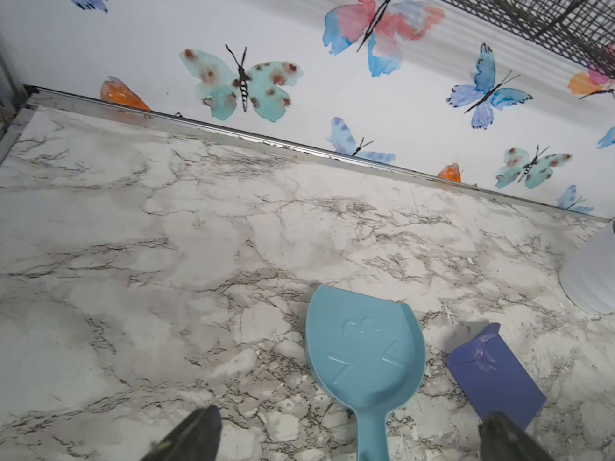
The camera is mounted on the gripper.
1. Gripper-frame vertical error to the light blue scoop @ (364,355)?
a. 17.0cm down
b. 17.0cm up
a
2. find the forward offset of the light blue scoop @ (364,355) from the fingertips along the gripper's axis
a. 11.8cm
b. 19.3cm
b
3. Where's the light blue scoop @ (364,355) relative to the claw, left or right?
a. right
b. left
a
